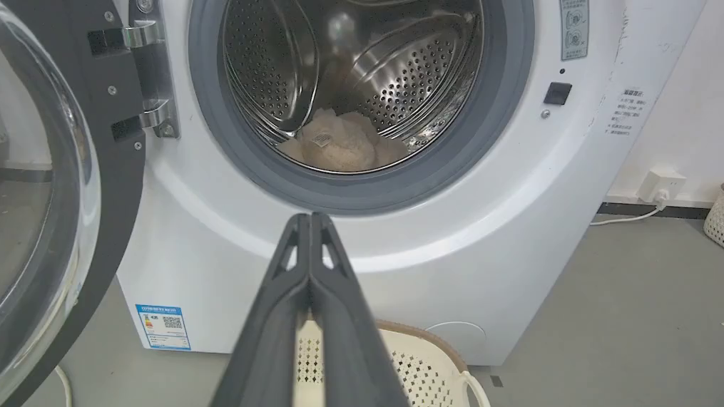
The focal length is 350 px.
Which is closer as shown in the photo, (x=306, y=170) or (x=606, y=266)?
(x=306, y=170)

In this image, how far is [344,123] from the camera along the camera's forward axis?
0.582 metres

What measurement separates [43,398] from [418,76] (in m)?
0.845

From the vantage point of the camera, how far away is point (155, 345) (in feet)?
1.756

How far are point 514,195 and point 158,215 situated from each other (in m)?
0.430

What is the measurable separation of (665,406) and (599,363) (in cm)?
11.2

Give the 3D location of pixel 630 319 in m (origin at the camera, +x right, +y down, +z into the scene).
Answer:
(0.573, 0.249, 0.795)

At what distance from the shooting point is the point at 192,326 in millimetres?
515

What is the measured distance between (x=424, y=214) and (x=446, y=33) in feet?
1.313

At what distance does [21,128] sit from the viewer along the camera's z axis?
19.6 cm

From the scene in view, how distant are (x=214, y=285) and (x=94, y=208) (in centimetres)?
28.4

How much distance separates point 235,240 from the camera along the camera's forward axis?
433mm

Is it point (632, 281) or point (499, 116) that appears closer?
point (499, 116)

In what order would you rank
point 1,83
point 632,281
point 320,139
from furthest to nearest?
point 632,281
point 320,139
point 1,83

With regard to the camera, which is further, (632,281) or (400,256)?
(632,281)

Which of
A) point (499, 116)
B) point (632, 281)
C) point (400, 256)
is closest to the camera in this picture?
point (499, 116)

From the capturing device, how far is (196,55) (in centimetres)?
32.6

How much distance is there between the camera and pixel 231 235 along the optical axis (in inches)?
16.97

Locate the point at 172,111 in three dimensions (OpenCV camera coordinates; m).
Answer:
(-0.201, -0.098, 0.348)

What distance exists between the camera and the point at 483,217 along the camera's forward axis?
455 mm

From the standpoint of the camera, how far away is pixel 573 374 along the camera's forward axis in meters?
0.665

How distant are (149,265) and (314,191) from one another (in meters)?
0.248

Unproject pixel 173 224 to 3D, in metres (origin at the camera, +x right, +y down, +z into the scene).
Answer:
(-0.233, 0.026, 0.407)
